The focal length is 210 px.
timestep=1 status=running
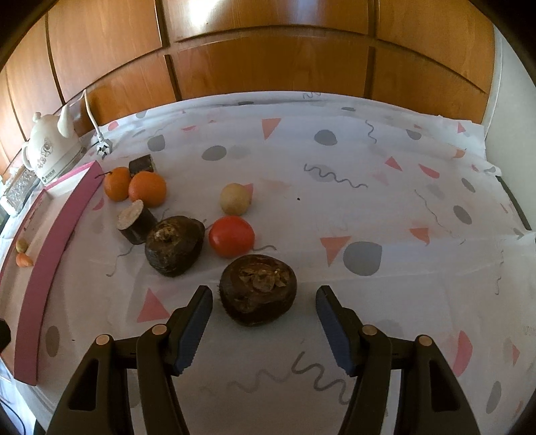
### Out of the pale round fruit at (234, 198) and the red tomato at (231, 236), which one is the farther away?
the pale round fruit

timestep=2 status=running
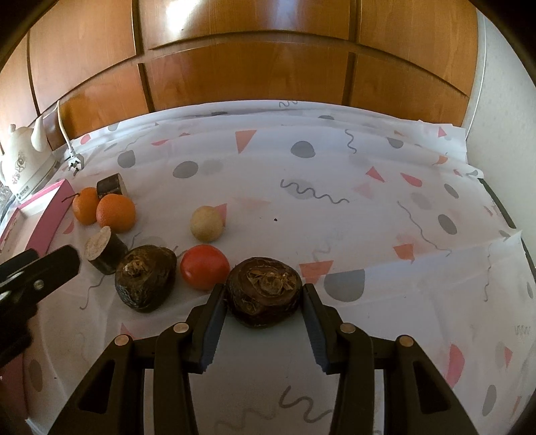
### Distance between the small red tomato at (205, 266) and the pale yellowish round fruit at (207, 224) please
approximately 39 mm

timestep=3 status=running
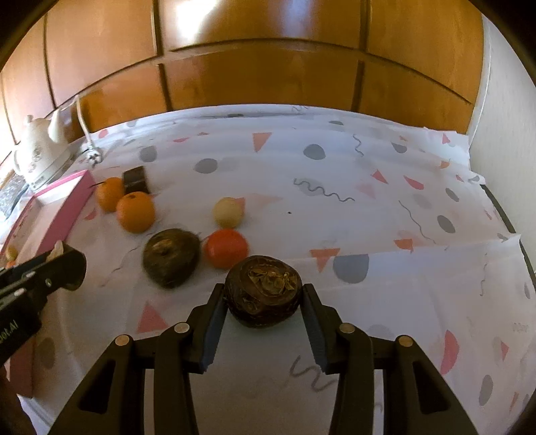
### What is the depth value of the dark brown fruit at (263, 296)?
approximately 103 mm

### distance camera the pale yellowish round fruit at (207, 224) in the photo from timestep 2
approximately 146 mm

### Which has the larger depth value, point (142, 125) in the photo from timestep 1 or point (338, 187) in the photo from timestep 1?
point (142, 125) in the photo from timestep 1

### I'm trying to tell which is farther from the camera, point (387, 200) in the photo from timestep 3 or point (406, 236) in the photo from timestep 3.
point (387, 200) in the photo from timestep 3

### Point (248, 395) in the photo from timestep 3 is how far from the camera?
approximately 92 mm

